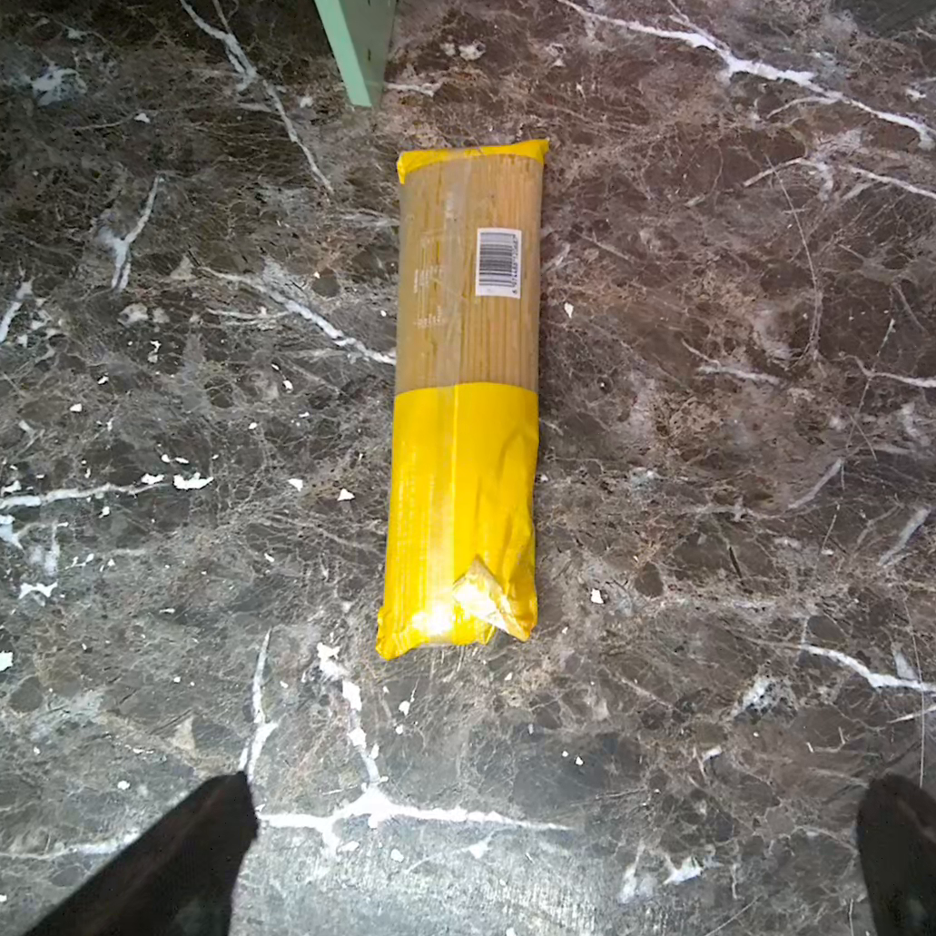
> How far does the hand have to reach forward to get level with the yellow-ended pack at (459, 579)? Round it.
around 18 cm
> Determine if the yellow-ended pack is positioned left of the end effector.
yes
